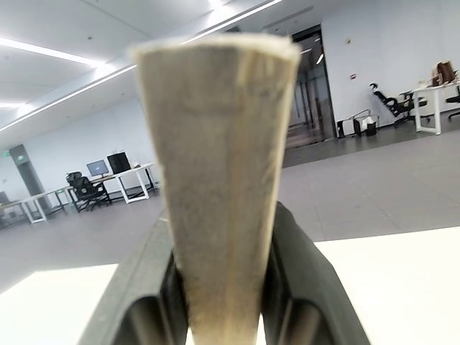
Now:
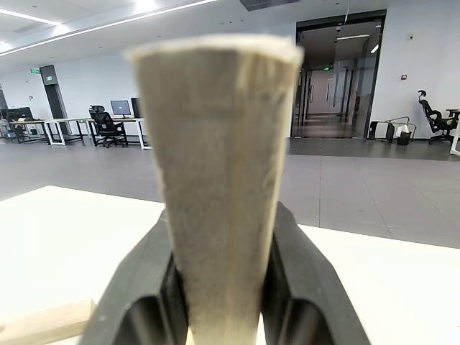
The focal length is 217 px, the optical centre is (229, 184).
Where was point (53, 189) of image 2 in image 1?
[40, 275]
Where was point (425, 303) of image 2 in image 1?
out of view
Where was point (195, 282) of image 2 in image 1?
on the gripper
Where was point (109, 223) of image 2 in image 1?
hidden
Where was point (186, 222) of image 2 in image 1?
on the gripper
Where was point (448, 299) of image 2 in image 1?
out of view
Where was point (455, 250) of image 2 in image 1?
out of view
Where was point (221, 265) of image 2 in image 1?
moved
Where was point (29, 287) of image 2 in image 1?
out of view
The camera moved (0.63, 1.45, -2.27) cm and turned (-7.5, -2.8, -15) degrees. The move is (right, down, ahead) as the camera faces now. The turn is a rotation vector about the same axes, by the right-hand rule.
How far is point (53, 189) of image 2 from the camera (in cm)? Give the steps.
In image 1: (40, 275)
Lens distortion: small
Corrected for the turn = (40, 275) rotated by (7.5, 2.8, 15) degrees = (51, 194)
Shift in y = 194 - 189 = 5 px, too small to triangulate
Depth ≈ 72.3 cm
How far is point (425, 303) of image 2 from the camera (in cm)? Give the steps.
In image 1: out of view, so can't triangulate
Depth ≈ 26.5 cm
